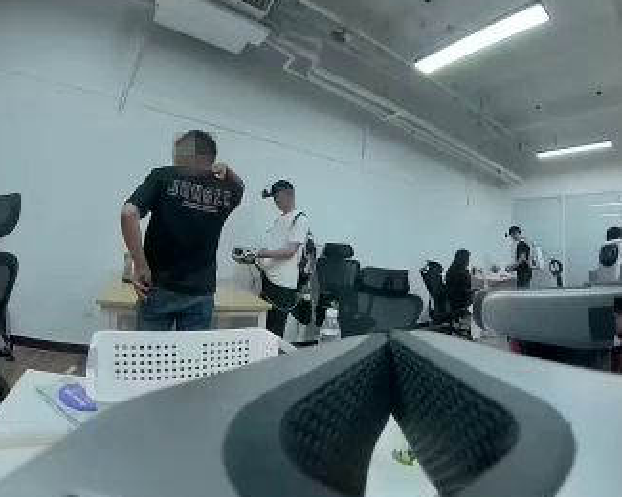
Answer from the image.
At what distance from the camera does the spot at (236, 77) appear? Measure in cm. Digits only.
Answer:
267.1
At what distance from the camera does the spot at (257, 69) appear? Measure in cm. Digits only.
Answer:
275.3
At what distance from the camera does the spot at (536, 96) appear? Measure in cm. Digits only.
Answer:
313.4
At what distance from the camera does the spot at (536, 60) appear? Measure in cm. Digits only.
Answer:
238.4
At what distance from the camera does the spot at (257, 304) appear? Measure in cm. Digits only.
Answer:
195.6
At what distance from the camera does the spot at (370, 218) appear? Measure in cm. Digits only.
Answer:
354.5
